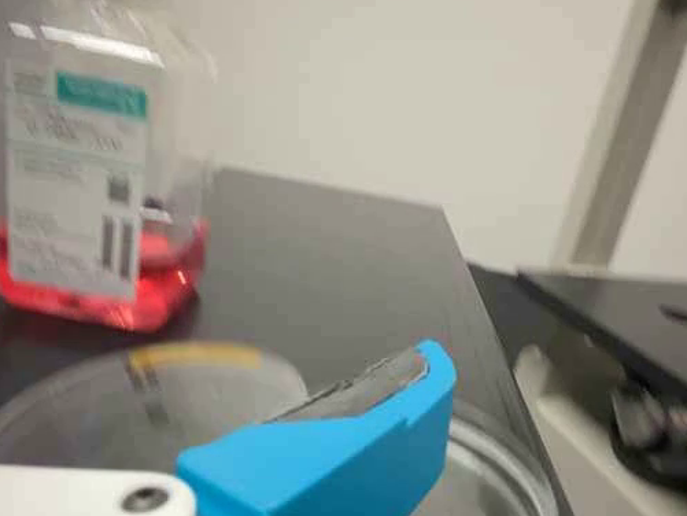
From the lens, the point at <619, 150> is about forty-two centimetres away.
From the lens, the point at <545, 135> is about one hundred four centimetres away.
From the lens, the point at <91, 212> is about twenty-six centimetres away.
